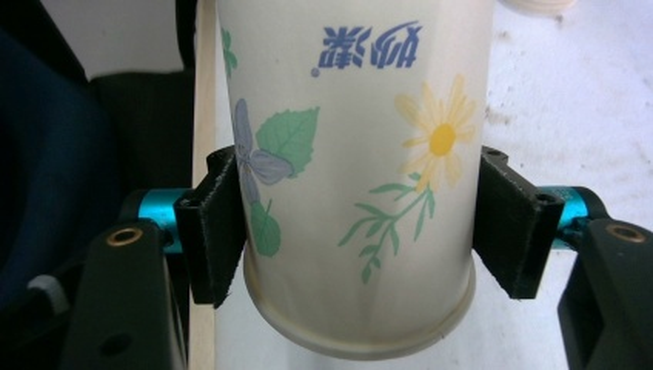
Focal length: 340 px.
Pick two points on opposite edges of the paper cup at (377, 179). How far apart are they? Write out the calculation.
Physical size ≈ 6.0 cm
Opposite edges: (241, 179), (478, 179)
Size in pixels = 478 - 241 = 237 px
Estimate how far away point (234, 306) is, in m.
0.164
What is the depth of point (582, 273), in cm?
7.0
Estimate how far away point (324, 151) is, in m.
0.071
